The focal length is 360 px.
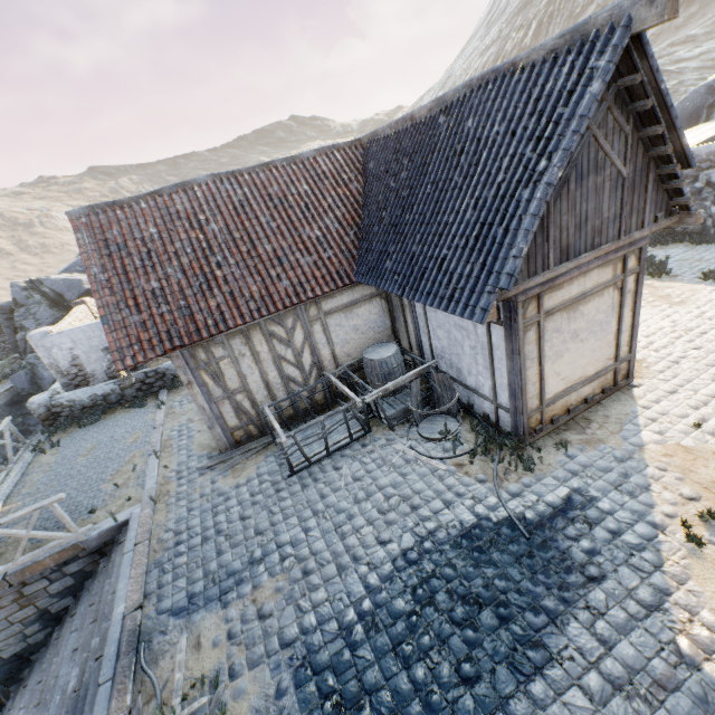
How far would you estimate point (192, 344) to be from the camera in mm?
7582

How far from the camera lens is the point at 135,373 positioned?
510 inches

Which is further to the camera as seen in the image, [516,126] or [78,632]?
[78,632]

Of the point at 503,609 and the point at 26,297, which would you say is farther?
the point at 26,297

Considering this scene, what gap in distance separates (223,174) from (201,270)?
2972 mm

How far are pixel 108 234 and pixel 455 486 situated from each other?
364 inches

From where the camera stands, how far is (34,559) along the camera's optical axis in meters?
7.26

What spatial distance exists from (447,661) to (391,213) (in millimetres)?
7654

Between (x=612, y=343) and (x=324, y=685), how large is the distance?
282 inches

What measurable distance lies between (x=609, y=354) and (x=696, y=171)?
1224cm

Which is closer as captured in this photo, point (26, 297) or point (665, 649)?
point (665, 649)

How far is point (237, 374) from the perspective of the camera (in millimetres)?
8227

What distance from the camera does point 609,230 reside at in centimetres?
581

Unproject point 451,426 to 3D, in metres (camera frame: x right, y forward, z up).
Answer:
(2.01, 7.62, -1.46)

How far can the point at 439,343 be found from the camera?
7.98 metres

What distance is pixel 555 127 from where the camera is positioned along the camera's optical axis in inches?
182

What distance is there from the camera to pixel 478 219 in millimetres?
5473

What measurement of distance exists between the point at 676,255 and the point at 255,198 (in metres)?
14.1

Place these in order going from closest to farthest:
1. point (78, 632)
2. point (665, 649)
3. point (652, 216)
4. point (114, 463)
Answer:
point (665, 649), point (652, 216), point (78, 632), point (114, 463)

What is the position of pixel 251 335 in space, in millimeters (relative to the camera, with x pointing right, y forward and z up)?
(-2386, 8078, 492)

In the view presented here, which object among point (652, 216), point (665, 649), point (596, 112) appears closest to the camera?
point (665, 649)

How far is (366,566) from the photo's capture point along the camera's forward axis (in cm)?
538

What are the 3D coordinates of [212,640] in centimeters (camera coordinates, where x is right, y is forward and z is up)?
(-203, 500, -396)
